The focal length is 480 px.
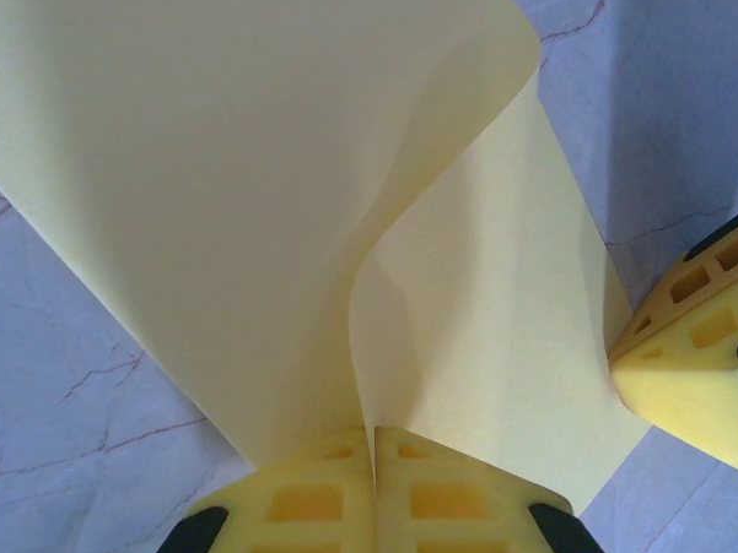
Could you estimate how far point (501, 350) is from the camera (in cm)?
11.0

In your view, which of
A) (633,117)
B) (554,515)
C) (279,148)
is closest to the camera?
(554,515)

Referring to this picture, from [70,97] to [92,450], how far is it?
54 mm

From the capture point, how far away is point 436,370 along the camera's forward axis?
0.10 metres

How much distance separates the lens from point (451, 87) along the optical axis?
0.10 metres

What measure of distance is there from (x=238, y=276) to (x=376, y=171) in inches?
1.27

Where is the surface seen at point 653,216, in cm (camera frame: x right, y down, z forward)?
(7.7, -1.6, 12.8)

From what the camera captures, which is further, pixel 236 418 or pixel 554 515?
pixel 236 418

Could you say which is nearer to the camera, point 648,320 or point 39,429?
point 39,429

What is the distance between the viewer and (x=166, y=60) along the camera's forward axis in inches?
2.92

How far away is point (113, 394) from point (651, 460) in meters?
0.14

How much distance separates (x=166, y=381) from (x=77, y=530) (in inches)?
1.03

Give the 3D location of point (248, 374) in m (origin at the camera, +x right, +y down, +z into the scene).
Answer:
(-0.021, 0.017, 0.085)

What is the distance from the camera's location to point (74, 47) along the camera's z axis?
0.226 feet

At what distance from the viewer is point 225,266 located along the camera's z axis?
8.1 cm

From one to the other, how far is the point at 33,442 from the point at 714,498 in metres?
0.19

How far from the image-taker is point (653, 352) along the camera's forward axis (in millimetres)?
112

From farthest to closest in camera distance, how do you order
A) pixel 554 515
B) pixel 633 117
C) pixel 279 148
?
pixel 633 117 → pixel 279 148 → pixel 554 515

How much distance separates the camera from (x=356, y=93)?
0.09 m

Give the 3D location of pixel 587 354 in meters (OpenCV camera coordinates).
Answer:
(0.056, 0.020, 0.122)

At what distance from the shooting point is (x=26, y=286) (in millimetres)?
69

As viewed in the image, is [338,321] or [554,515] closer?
[554,515]

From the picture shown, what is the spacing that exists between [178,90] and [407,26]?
45mm
